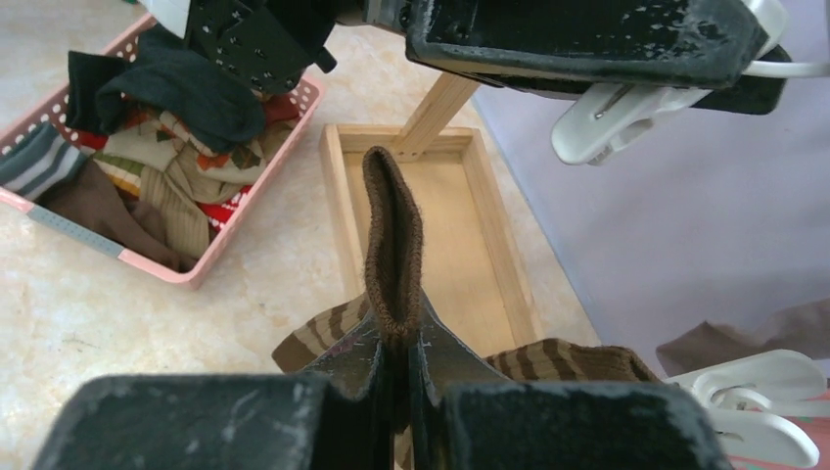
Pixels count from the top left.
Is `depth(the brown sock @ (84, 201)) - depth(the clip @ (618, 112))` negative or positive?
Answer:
Positive
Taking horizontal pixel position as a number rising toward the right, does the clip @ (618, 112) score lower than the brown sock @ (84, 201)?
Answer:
No
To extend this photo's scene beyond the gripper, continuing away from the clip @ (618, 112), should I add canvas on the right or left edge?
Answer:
Left
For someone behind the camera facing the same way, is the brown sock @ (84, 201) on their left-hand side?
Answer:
Yes
